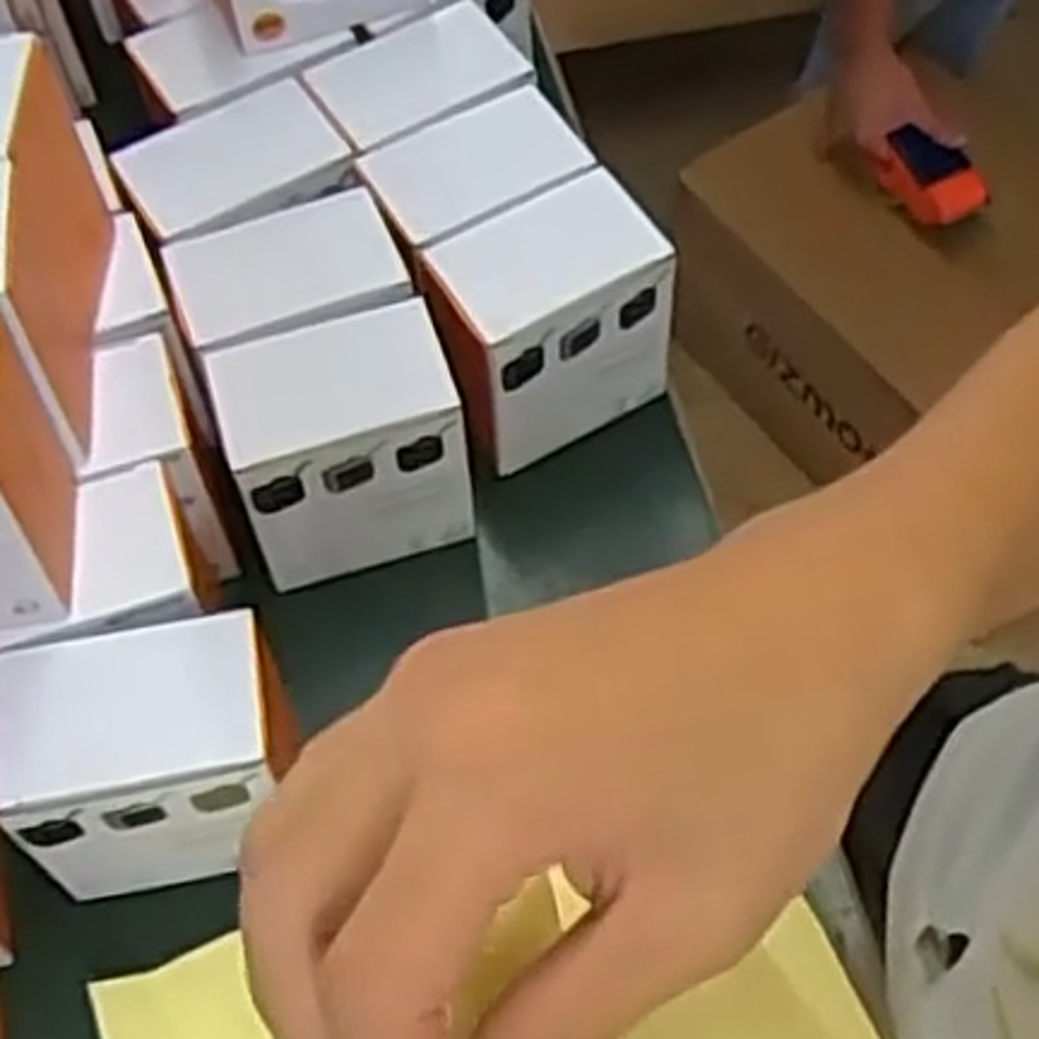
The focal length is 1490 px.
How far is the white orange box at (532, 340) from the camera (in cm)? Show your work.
Edges: (450, 368), (675, 259)
True size: about 11.8 cm
Apparent size = sqrt((675 - 450)^2 + (368 - 259)^2) = 250 px
Distance = focal length * true size / apparent size = 1490 * 11.8 / 250 = 70.3 cm
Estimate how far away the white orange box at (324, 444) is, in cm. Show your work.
Edges: (312, 324), (381, 565)
True size: about 11.3 cm
Apparent size = sqrt((381 - 312)^2 + (565 - 324)^2) = 251 px
Distance = focal length * true size / apparent size = 1490 * 11.3 / 251 = 67.1 cm
